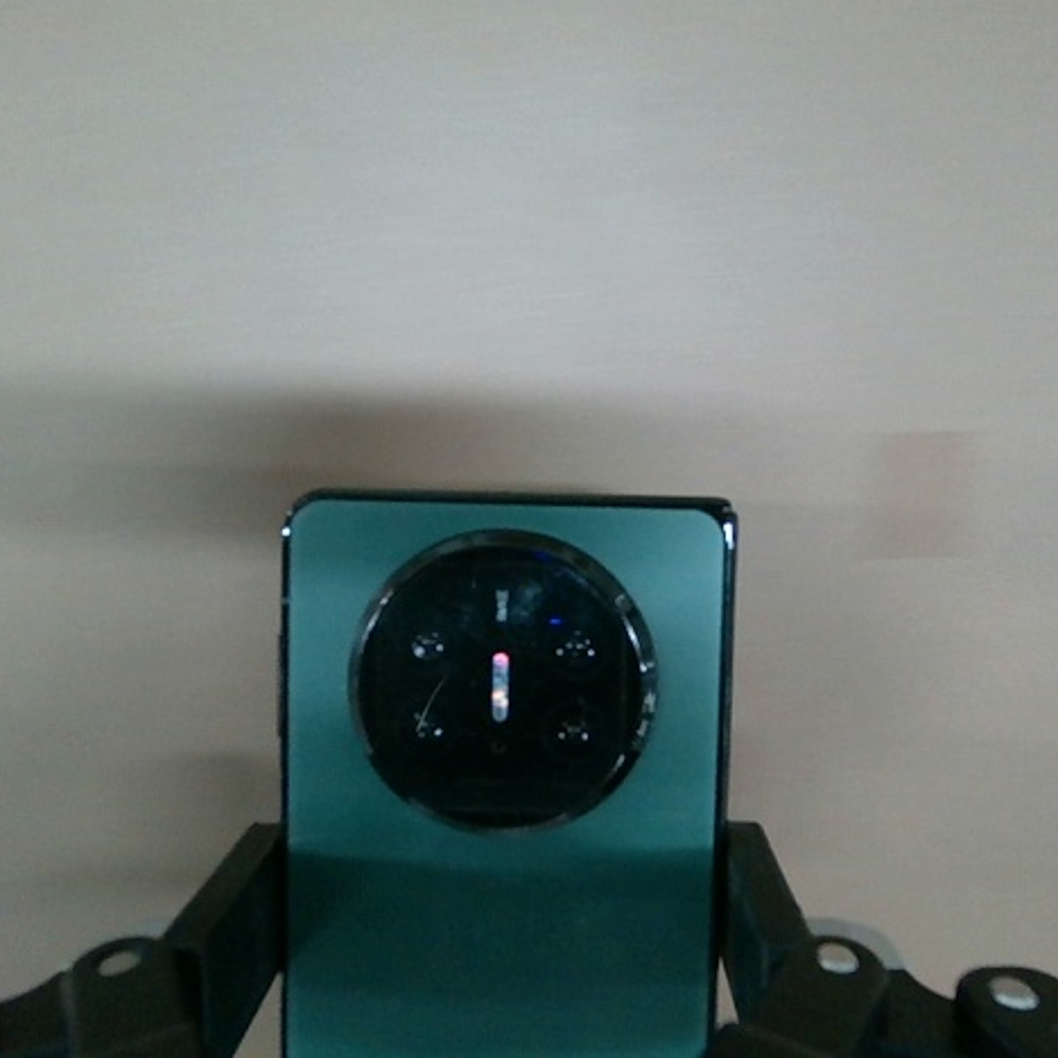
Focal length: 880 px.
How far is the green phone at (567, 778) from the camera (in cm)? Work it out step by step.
Real span ≈ 6.8 cm
Opposite edges: (283, 773), (723, 782)
Span in pixels = √((723 − 283)² + (782 − 773)²) = 440 px
Depth = focal length × real span ÷ span in pixels = 880 × 6.8 ÷ 440 = 13.6 cm
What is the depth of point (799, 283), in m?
0.188
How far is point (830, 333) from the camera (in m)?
0.191
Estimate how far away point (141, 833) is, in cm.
19.2
